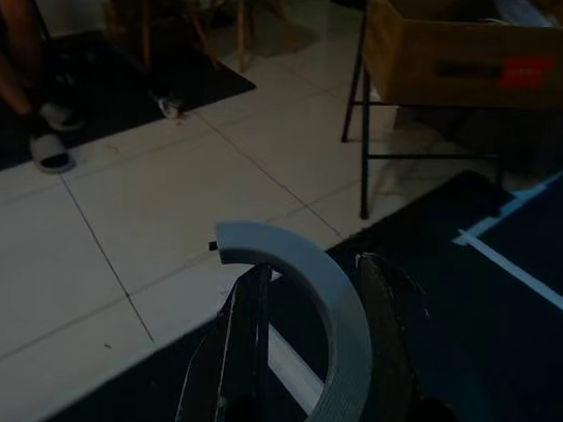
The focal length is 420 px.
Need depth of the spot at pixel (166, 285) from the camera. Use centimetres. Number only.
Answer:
103.5
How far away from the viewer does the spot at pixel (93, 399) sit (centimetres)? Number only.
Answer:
82.9
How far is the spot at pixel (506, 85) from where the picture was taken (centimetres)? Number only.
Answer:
88.4
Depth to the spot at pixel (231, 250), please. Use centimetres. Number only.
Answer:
10.5
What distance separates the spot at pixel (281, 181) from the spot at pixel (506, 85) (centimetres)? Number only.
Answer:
67.4
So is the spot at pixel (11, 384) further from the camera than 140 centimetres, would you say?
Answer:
No.
